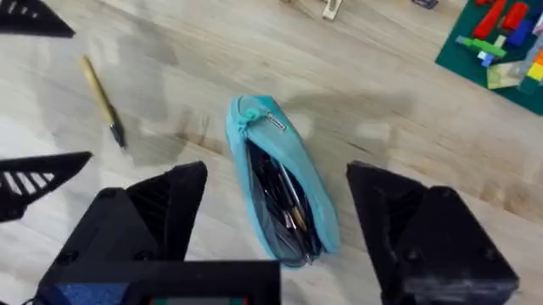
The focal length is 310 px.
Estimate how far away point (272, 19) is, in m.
0.437
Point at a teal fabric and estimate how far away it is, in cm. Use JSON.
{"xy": [249, 126], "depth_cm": 35.8}
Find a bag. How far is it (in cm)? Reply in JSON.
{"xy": [285, 194], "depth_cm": 41.6}
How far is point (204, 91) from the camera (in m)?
0.451
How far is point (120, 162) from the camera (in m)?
0.467
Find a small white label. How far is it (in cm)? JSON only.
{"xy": [272, 119], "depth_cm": 40.3}
